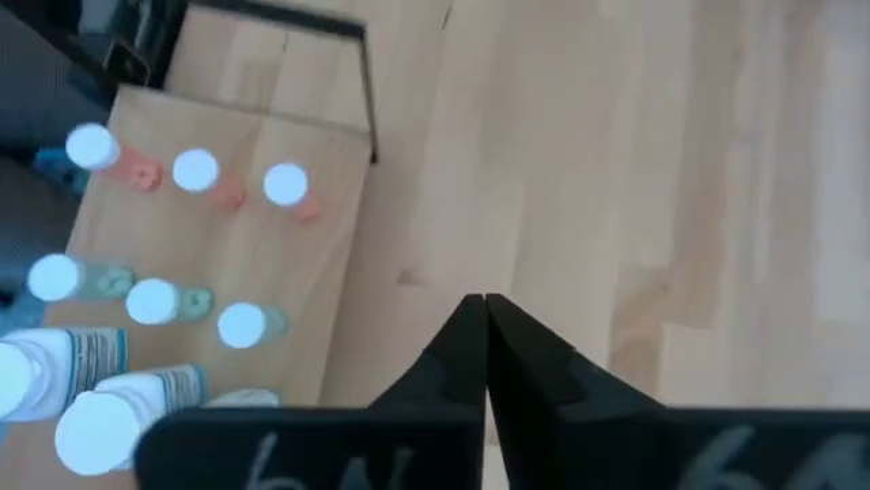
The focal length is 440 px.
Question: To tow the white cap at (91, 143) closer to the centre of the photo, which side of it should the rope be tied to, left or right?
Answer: right

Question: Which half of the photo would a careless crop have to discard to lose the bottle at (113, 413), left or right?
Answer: left

